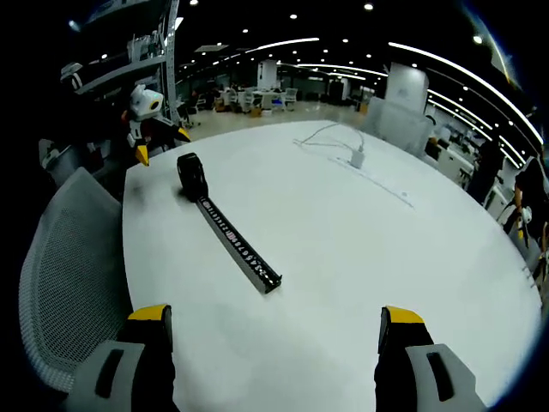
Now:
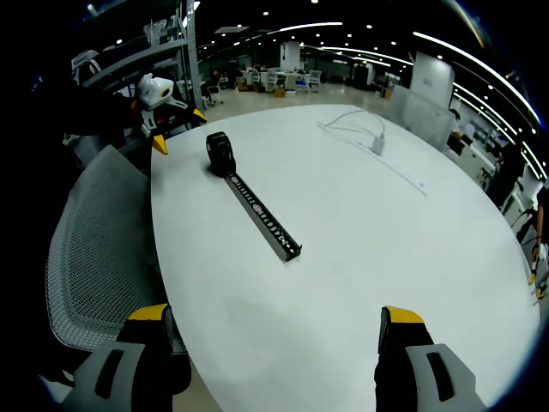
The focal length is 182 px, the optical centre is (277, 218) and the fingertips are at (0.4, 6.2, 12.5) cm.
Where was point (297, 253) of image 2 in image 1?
[276, 284]
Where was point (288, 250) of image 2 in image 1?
[267, 281]
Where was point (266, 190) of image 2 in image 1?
[240, 214]
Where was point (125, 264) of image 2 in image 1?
[96, 300]
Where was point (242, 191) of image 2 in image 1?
[214, 217]
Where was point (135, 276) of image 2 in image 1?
[107, 313]
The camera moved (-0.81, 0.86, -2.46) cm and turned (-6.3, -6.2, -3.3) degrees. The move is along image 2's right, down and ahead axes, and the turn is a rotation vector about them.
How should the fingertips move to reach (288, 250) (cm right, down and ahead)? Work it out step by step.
Match in image 1: (267, 281)
Lens distortion: small
With the camera's turn undone = (267, 281) rotated by (6.3, 6.2, 3.3) degrees = (284, 259)
Shift in y = 259 - 250 = 9 px, too small to triangulate
Estimated depth ≈ 24.1 cm
Right of the camera = (x - centre x) × depth / focal length = (288 - 277) × 24.1 / 182 = 1.5 cm
Down from the camera = (y - centre y) × depth / focal length = (250 - 218) × 24.1 / 182 = 4.2 cm
From the fingertips = (right, down, depth) - fingertips = (1.5, 4.2, 24.1) - (0.4, 6.2, 12.5) = (1.1, -2.0, 11.6) cm
Between the fingers? no
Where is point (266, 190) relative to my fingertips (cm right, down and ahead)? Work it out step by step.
Match in image 1: (240, 214)
Lens distortion: small
With the camera's turn undone = (240, 214) rotated by (6.3, 6.2, 3.3) degrees = (261, 193)
Shift in x = 261 - 266 = -5 px, too small to triangulate
Estimated depth ≈ 33.0 cm
Right of the camera = (x - centre x) × depth / focal length = (266 - 277) × 33.0 / 182 = -2.0 cm
Down from the camera = (y - centre y) × depth / focal length = (190 - 218) × 33.0 / 182 = -5.1 cm
From the fingertips = (right, down, depth) - fingertips = (-2.0, -5.1, 33.0) - (0.4, 6.2, 12.5) = (-2.4, -11.3, 20.5) cm
Between the fingers? no
